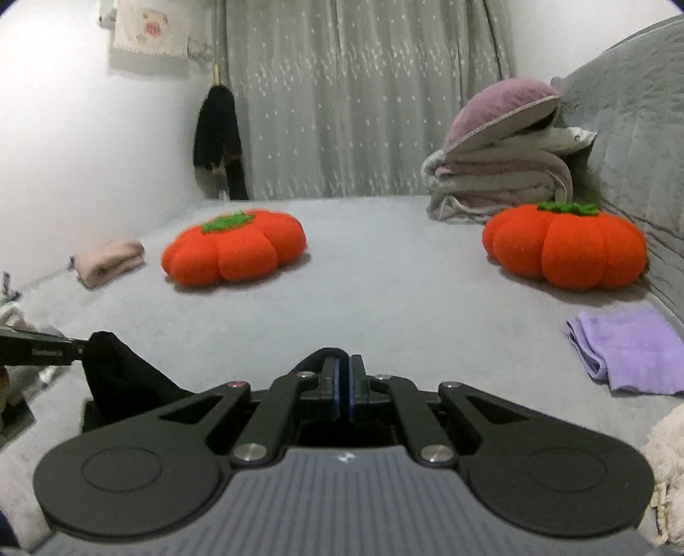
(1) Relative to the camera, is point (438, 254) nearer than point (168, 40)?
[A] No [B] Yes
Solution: B
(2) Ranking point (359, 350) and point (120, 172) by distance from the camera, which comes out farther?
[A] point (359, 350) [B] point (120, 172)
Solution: B
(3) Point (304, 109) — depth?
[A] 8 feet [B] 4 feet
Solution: A
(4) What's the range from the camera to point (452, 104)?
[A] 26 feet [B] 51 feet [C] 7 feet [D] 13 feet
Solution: C
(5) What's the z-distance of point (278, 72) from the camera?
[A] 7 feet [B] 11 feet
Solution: A
